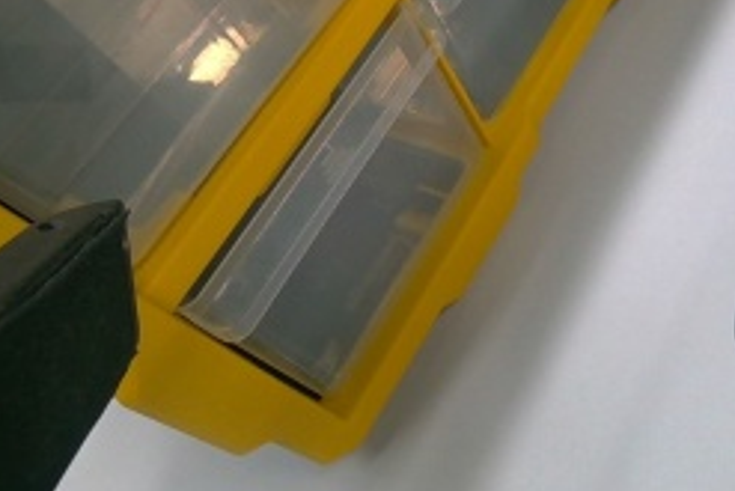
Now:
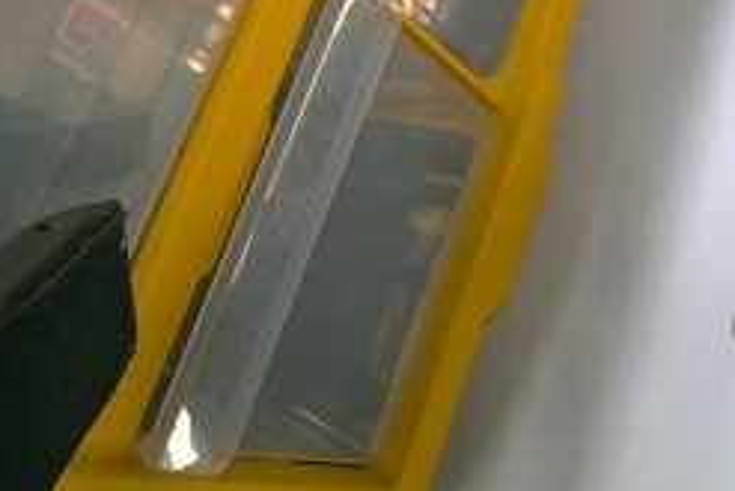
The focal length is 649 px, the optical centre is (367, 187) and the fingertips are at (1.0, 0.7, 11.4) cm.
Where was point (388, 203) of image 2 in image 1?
[382, 204]
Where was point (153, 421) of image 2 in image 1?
[199, 289]
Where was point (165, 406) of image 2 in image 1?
[211, 280]
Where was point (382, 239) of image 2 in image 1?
[370, 233]
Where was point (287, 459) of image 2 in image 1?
[273, 370]
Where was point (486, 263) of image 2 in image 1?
[451, 264]
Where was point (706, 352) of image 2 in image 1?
[615, 354]
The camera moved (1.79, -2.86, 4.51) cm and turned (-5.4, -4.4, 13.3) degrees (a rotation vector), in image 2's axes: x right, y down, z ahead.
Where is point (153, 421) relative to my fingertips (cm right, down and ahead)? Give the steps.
Same point in image 1: (199, 289)
Lens distortion: small
Corrected for the turn = (199, 289) rotated by (5.4, 4.4, -13.3) degrees = (273, 256)
Parallax in y = 256 - 421 = -165 px
Pixels from centre = 256 - 187 = 69 px
Depth = (focal length * move down - pixels from centre * move ahead) / parallax = (649 * (-2.86) - 69 * 4.51) / (-165) = (-1856.14 - 311.19) / (-165) = -2167.33 / (-165) = 13.1 cm
Right of the camera = (x - centre x) * depth / focal length = (153 - 367) * 13.1 / 649 = -4.3 cm
Down from the camera = (y - centre y) * depth / focal length = (421 - 187) * 13.1 / 649 = 4.7 cm
From the fingertips = (right, down, depth) - fingertips = (-4.3, 4.7, 13.1) - (1.0, 0.7, 11.4) = (-5.3, 4.0, 1.7) cm
If I closed now, would that point be between the fingertips? no
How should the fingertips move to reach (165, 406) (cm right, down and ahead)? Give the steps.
Same point in image 1: (211, 280)
Lens distortion: small
Corrected for the turn = (211, 280) rotated by (5.4, 4.4, -13.3) degrees = (282, 245)
Parallax in y = 245 - 406 = -161 px
Pixels from centre = 245 - 187 = 58 px
Depth = (focal length * move down - pixels from centre * move ahead) / parallax = (649 * (-2.86) - 58 * 4.51) / (-161) = (-1856.14 - 261.58) / (-161) = -2117.72 / (-161) = 13.2 cm
Right of the camera = (x - centre x) * depth / focal length = (165 - 367) * 13.2 / 649 = -4.1 cm
Down from the camera = (y - centre y) * depth / focal length = (406 - 187) * 13.2 / 649 = 4.5 cm
From the fingertips = (right, down, depth) - fingertips = (-4.1, 4.5, 13.2) - (1.0, 0.7, 11.4) = (-5.1, 3.8, 1.8) cm
If I closed now, would that point be between the fingertips? no
